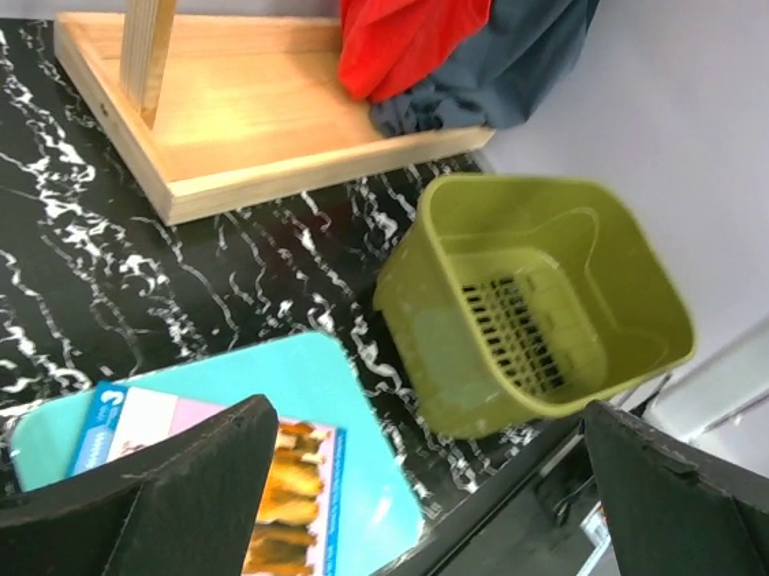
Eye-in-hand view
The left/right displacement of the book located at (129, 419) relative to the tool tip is 0.265 meters left.
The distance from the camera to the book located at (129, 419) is 0.452 meters.
